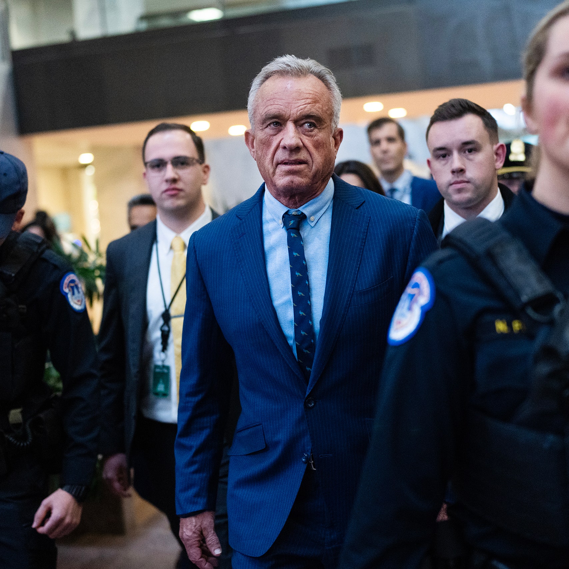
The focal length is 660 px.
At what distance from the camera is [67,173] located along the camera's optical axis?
14.6 metres

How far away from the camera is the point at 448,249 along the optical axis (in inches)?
40.3

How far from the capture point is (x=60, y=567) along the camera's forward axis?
345 centimetres

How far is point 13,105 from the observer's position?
8398 millimetres

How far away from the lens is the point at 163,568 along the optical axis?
11.1 feet

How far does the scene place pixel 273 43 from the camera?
7.14m

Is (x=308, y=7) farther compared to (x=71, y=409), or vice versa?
(x=308, y=7)

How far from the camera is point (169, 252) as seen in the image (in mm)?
2590

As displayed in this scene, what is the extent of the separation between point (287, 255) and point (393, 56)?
5.76m

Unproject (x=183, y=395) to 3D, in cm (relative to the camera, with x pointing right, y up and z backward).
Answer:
(-27, -29, -174)

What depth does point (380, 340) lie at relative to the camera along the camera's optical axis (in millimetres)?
1514

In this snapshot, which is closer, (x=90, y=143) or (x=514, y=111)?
(x=514, y=111)

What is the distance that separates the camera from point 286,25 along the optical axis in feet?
23.2

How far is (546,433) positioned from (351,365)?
0.62 metres

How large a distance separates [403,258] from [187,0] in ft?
22.3

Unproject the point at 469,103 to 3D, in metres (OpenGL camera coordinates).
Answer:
(0.67, 0.65, -2.38)

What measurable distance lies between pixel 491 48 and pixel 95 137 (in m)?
5.20

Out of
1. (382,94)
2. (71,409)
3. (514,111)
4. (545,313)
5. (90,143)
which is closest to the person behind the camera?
(545,313)

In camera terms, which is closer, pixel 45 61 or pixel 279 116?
pixel 279 116

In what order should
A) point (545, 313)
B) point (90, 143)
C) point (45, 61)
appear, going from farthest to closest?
point (90, 143) > point (45, 61) > point (545, 313)

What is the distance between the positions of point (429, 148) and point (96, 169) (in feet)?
28.8

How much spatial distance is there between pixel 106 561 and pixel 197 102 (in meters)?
5.38

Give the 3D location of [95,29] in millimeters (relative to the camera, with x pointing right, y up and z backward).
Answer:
(-2253, 3041, -7875)
